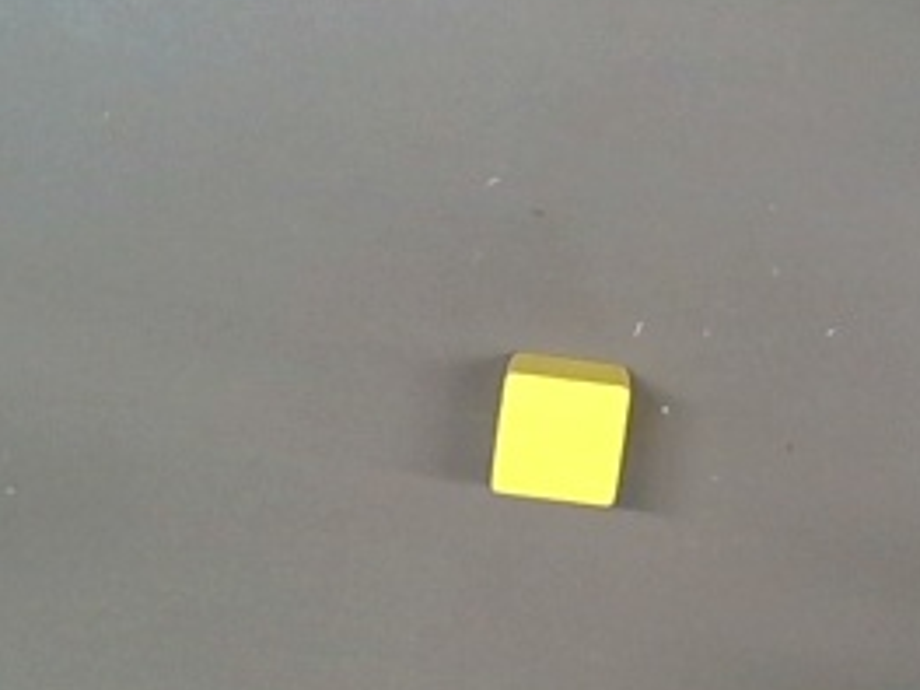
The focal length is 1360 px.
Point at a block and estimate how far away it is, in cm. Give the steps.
Location: (561, 422)
Opposite edges: (498, 421), (622, 437)
Size in pixels = √((622 - 498)² + (437 - 421)²) = 125 px
Physical size ≈ 5.0 cm
Distance from the camera = focal length × physical size / size in pixels = 1360 × 5.0 / 125 = 54.4 cm
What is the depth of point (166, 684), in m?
0.61
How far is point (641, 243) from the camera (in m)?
0.57
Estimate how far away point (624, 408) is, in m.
0.54
